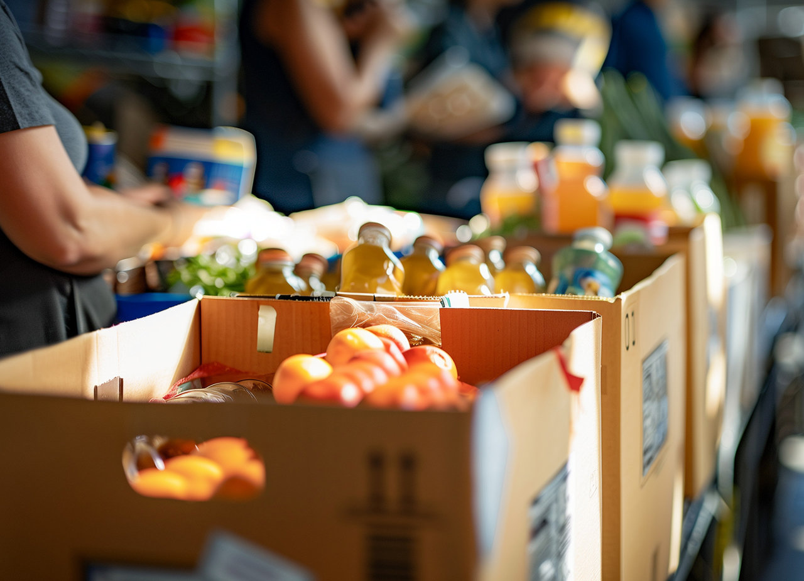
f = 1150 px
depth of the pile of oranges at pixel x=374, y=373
1.21 metres from the camera.
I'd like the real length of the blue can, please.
About 0.10 metres.
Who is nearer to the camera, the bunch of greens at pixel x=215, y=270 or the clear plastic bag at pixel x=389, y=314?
That would be the clear plastic bag.
